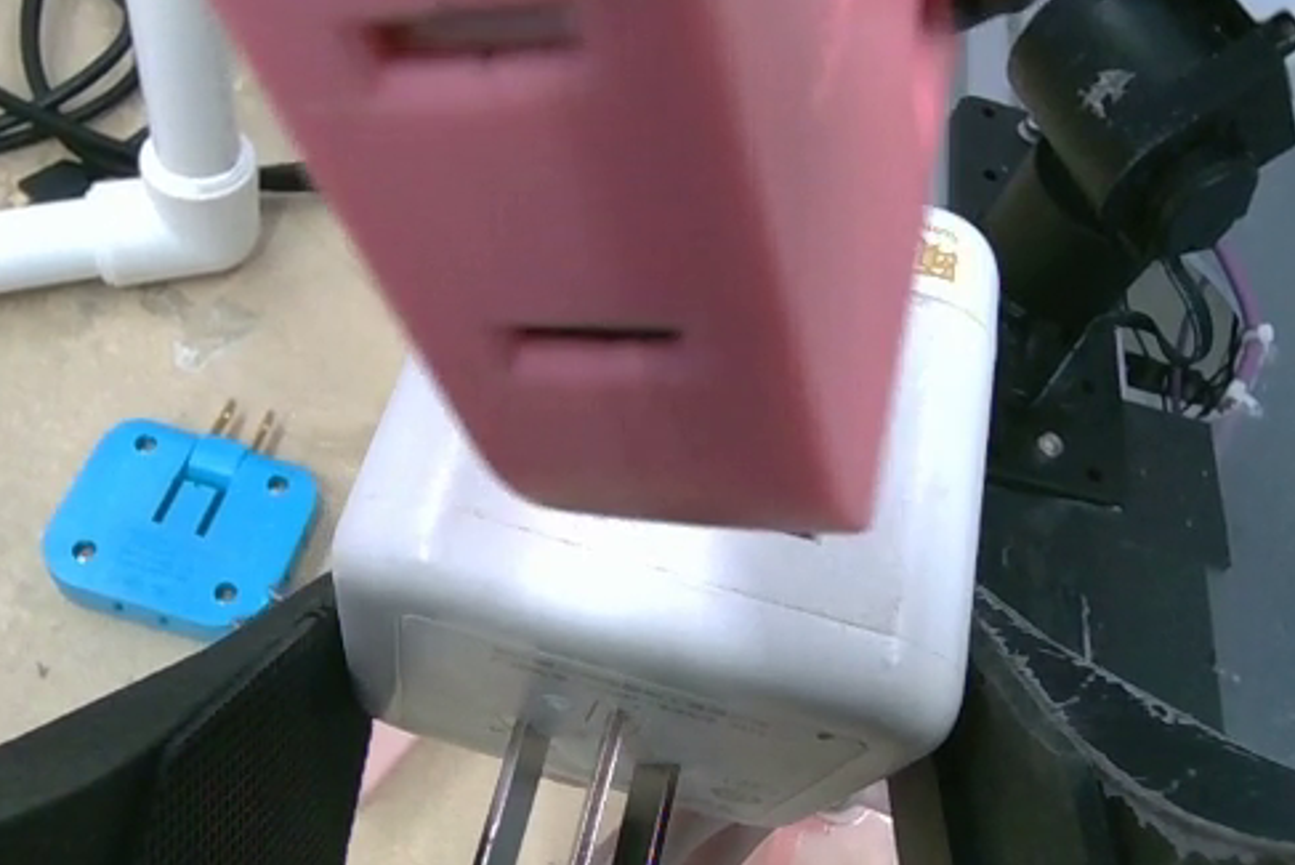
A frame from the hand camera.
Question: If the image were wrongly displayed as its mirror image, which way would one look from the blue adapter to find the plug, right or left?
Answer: left

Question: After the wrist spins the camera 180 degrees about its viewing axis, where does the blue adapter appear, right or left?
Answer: right

